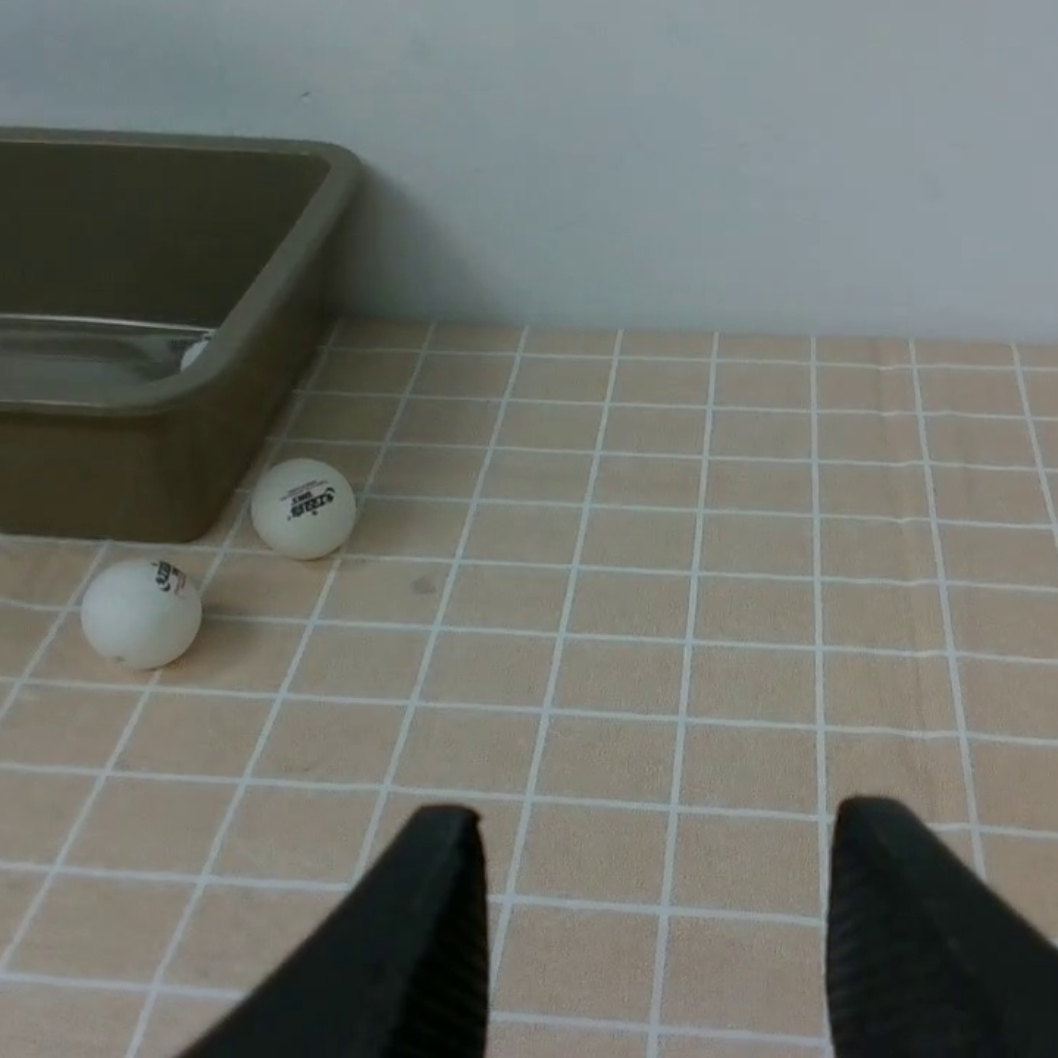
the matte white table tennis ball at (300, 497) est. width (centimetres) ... 4
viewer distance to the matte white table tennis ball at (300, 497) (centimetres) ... 51
